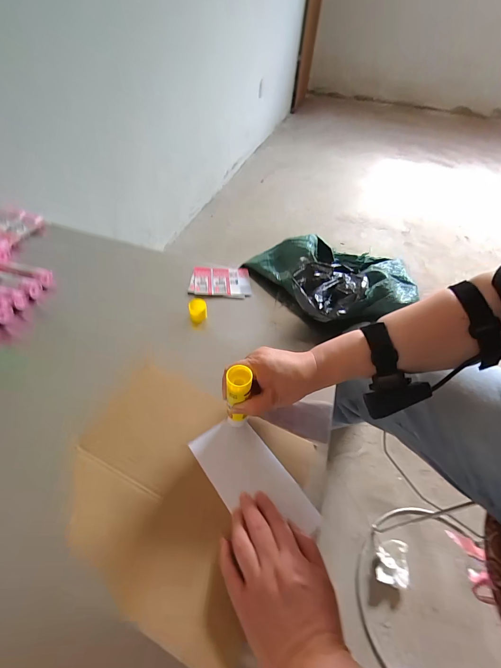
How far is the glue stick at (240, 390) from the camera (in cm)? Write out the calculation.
Edges: (239, 364), (239, 424)
Physical size ≈ 7.5 cm
Apparent size = 424 − 364 = 60 px
Focal length ≈ 300 px
Distance = focal length × physical size / apparent size = 300 × 7.5 / 60 = 37.5 cm
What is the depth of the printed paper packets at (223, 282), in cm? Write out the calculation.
Edges: (189, 282), (250, 283)
Physical size ≈ 12.2 cm
Apparent size = √((250 − 189)² + (283 − 282)²) = 61 px
Distance = focal length × physical size / apparent size = 300 × 12.2 / 61 = 60.0 cm
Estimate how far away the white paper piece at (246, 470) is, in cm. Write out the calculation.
Edges: (220, 422), (311, 537)
Physical size ≈ 17.9 cm
Apparent size = √((311 − 220)² + (537 − 422)²) = 147 px
Distance = focal length × physical size / apparent size = 300 × 17.9 / 147 = 36.5 cm
